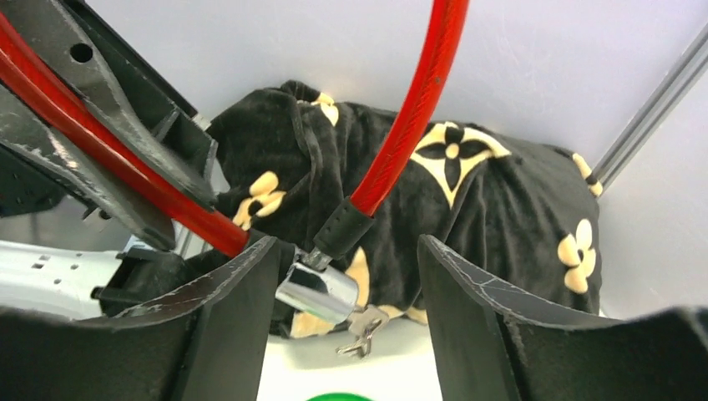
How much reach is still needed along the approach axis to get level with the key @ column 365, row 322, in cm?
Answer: 8.9
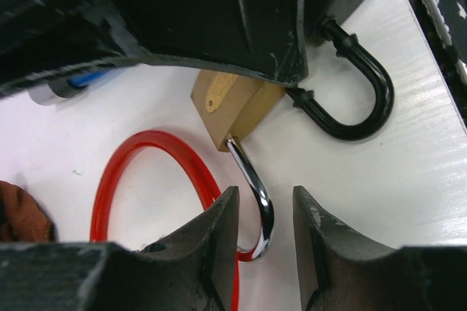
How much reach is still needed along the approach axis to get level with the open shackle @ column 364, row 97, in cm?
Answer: 3.0
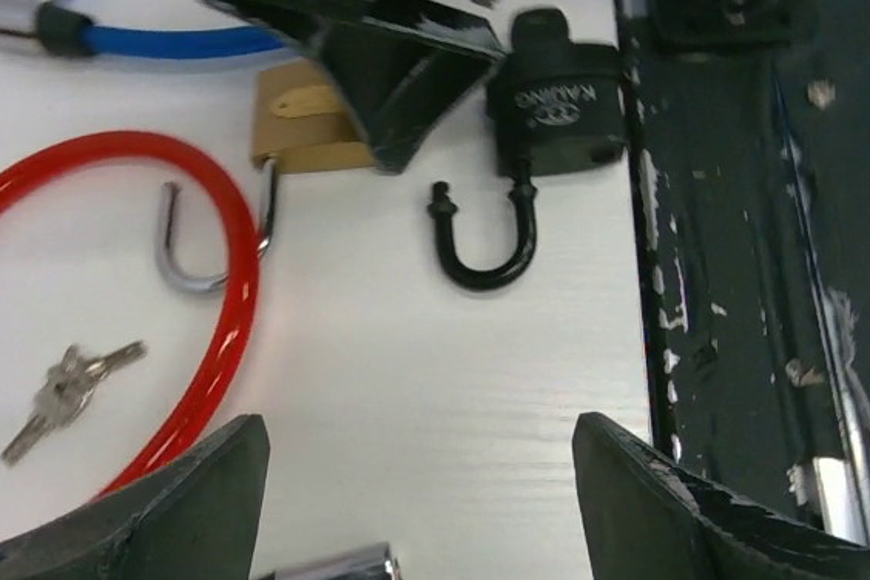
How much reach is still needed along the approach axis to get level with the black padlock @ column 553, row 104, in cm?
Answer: 16.5
